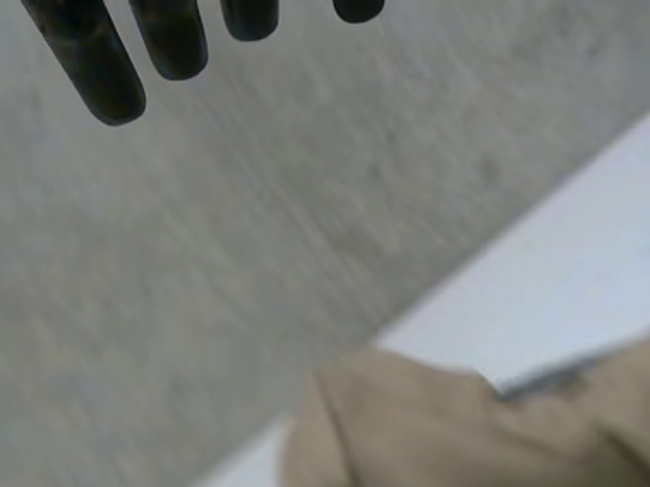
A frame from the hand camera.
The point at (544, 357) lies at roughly forty-seven centimetres from the camera.
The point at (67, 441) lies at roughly sixty-eight centimetres from the camera.
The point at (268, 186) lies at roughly seventy-two centimetres from the camera.
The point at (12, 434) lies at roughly sixty-seven centimetres from the camera.
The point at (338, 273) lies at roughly seventy-four centimetres from the camera.
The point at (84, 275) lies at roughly sixty-eight centimetres from the camera.
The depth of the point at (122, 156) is sixty-eight centimetres.
